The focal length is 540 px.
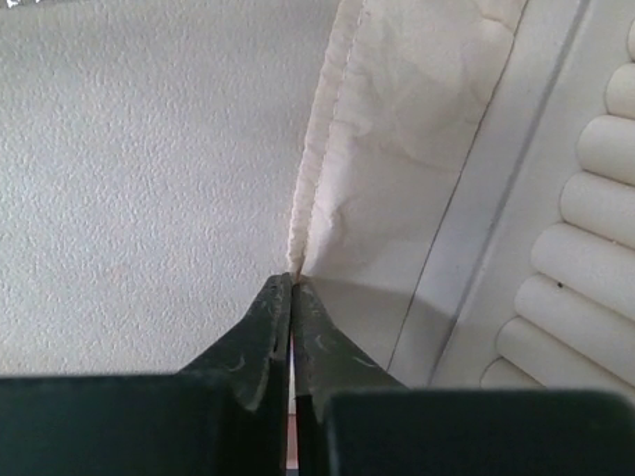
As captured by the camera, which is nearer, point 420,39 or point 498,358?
point 420,39

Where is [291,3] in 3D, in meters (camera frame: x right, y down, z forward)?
(-0.006, -0.055, 0.124)

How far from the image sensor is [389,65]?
130mm

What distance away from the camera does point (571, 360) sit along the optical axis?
0.441 ft

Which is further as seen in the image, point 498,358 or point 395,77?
point 498,358

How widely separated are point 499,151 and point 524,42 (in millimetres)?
29

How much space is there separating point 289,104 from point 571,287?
8.3 centimetres

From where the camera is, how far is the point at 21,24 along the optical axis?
0.109 metres

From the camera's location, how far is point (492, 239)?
14.2cm

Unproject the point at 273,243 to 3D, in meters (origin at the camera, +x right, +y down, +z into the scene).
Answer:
(-0.012, 0.001, 0.146)

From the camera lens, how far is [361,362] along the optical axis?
0.292 ft

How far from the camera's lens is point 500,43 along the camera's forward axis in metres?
0.140

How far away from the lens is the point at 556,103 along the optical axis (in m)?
0.132

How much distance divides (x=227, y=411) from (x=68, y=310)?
11.4 cm

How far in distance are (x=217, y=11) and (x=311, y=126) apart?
0.035 m

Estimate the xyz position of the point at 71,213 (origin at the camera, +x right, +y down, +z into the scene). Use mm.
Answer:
(-59, -6, 128)

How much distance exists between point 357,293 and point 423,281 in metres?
0.020

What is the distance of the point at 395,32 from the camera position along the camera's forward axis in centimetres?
12.9

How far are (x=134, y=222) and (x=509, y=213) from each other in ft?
0.311

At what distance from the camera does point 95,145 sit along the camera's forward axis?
0.123 meters
